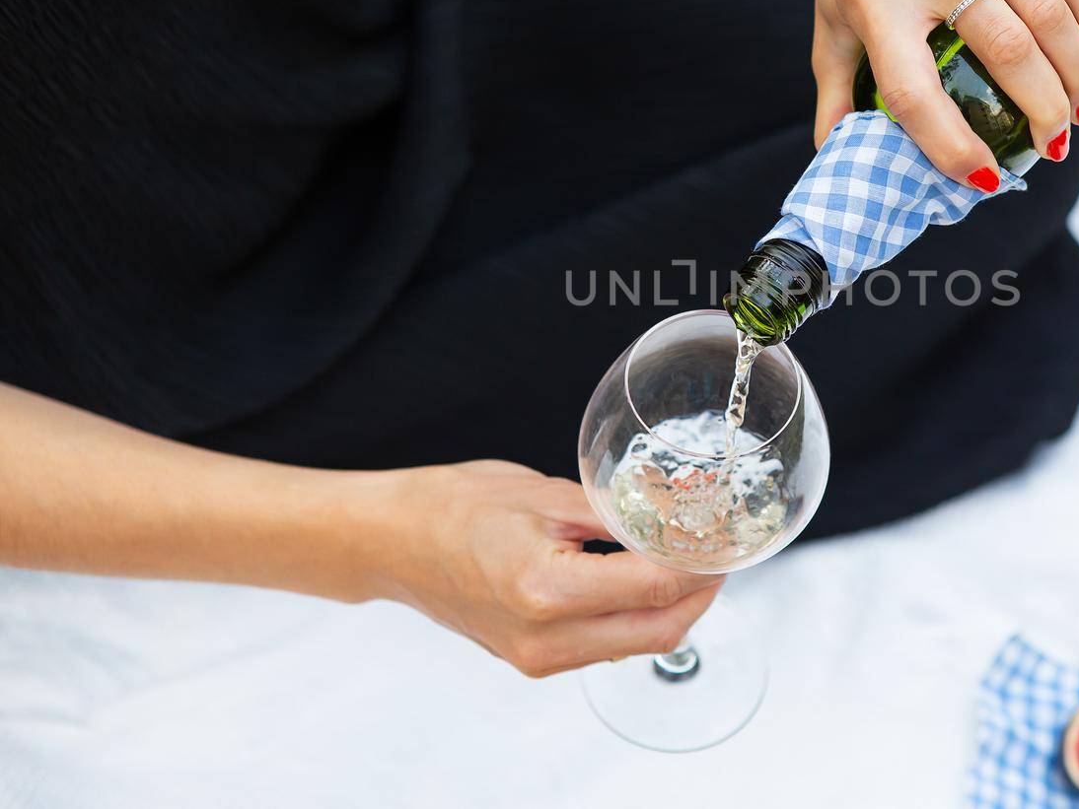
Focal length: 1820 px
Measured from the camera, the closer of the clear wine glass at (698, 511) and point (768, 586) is the clear wine glass at (698, 511).
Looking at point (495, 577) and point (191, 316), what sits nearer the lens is point (495, 577).
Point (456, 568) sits 74 centimeters from the camera.
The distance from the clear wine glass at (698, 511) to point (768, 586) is 26 centimeters.
